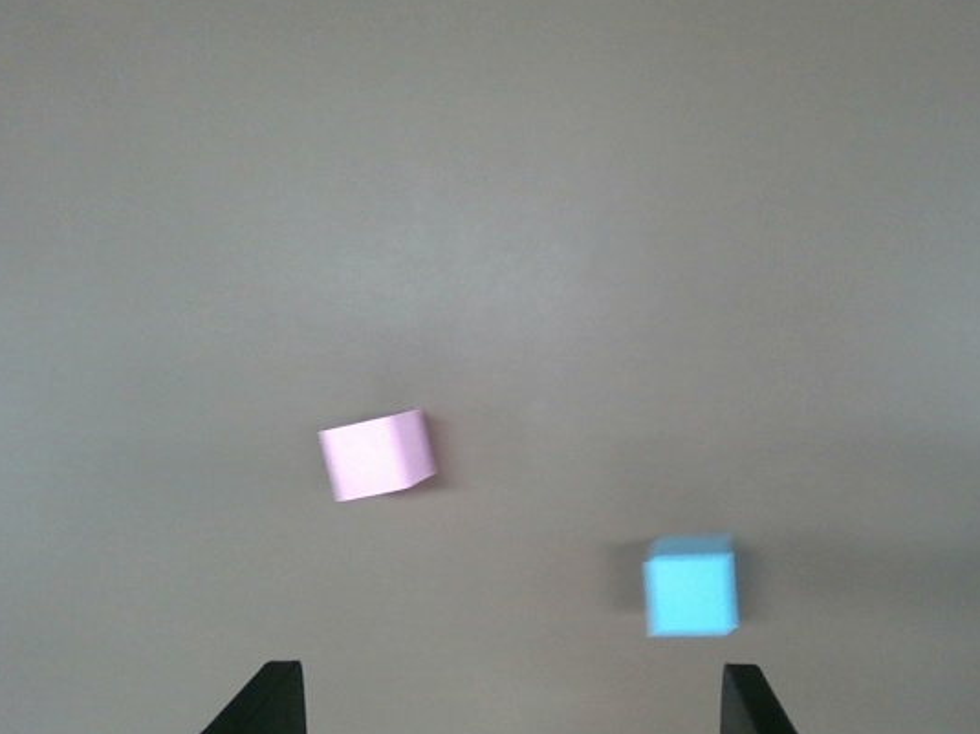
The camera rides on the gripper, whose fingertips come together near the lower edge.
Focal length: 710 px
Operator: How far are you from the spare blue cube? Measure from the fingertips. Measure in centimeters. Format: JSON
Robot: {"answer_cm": 39.0}
